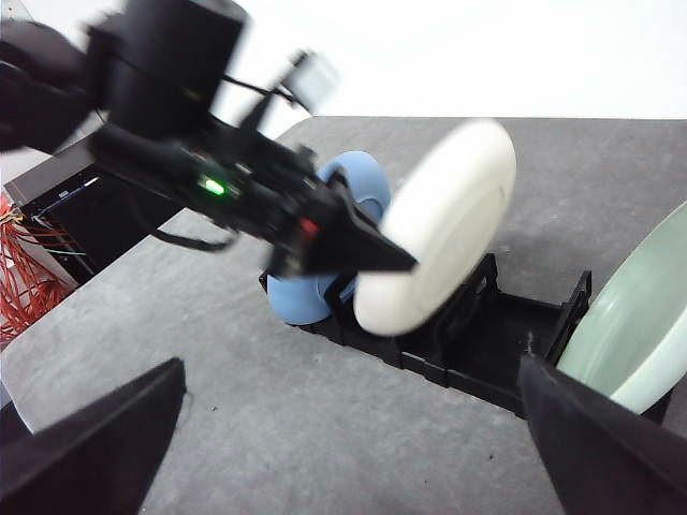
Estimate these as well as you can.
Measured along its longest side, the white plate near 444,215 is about 6.9 inches.
